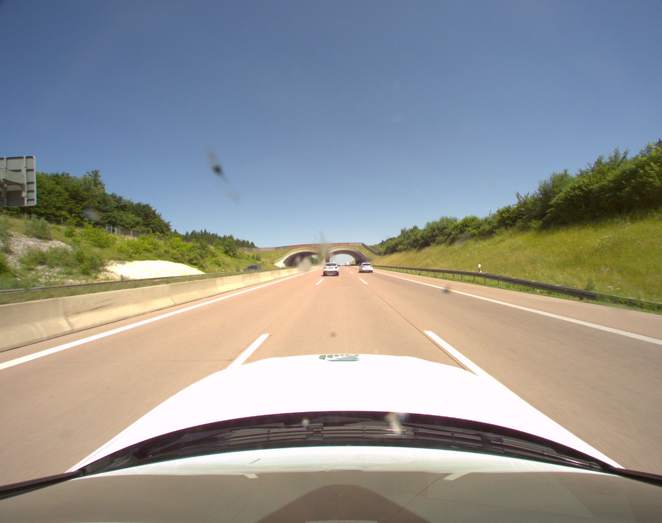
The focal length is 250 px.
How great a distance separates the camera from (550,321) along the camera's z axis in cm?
600

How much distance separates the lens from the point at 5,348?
179 inches

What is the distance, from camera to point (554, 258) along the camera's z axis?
16.3 metres

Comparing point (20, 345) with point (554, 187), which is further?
point (554, 187)

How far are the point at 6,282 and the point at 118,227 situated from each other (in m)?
56.5

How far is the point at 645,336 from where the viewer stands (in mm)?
4710

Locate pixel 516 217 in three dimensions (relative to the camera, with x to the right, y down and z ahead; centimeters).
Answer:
(2210, -519, 3036)

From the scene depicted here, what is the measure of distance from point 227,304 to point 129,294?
9.33 feet

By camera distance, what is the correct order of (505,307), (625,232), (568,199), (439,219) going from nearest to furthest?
(505,307)
(625,232)
(568,199)
(439,219)

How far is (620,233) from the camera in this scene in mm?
14640

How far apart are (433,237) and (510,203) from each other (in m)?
22.3

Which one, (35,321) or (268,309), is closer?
(35,321)

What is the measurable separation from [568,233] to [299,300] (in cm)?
2109

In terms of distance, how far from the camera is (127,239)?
163 ft

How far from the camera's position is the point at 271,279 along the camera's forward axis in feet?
73.4

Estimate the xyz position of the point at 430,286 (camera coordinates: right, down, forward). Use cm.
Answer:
(560, 152, 1456)

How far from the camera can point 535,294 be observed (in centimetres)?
1060

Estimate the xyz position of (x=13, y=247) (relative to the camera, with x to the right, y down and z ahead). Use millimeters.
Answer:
(-38282, -1446, 29440)

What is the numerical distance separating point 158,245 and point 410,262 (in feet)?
182

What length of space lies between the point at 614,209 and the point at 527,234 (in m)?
6.73

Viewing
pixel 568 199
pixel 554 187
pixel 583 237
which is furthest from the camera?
pixel 554 187

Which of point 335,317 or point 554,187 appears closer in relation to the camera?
point 335,317

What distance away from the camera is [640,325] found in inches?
218
